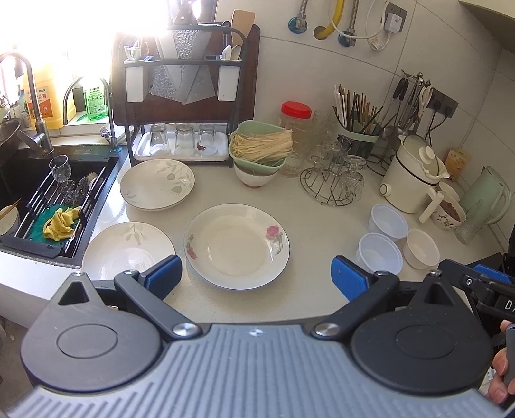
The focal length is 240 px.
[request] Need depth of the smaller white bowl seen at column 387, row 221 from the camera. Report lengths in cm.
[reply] About 61.5 centimeters from the camera.
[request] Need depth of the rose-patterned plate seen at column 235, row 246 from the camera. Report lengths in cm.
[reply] About 48.4 centimeters from the camera.
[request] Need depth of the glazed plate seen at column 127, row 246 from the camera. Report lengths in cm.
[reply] About 43.6 centimeters from the camera.
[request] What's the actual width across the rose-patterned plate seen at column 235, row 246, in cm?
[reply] About 20.2 centimeters, judging by the image.
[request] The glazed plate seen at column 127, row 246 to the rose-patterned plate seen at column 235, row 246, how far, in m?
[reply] approx 0.223 meters
